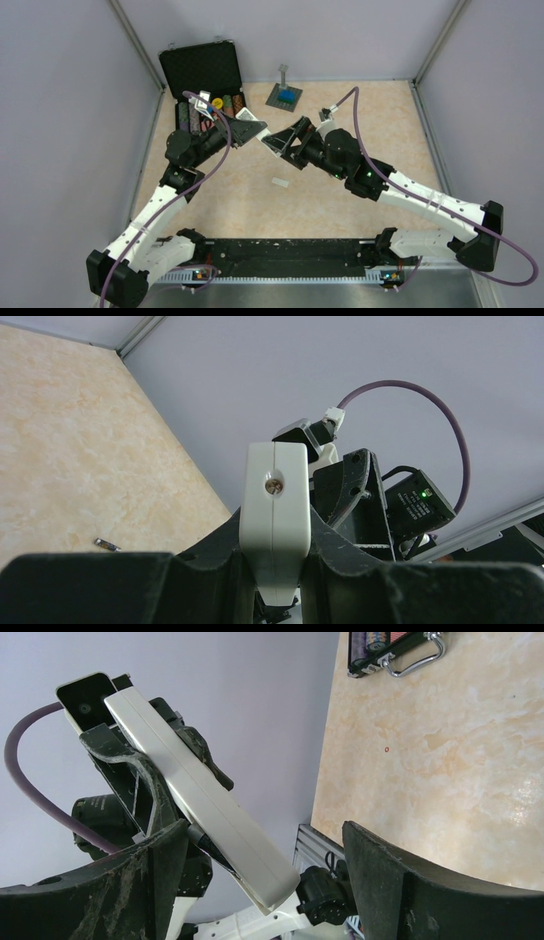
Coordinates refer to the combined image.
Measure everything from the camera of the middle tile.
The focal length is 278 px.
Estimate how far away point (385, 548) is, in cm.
19.4
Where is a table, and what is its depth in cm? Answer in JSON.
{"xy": [58, 444], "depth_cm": 48.6}
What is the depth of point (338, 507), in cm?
19.5
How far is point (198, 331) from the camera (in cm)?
79.4
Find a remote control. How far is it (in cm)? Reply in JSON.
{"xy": [275, 508], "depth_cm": 7.7}
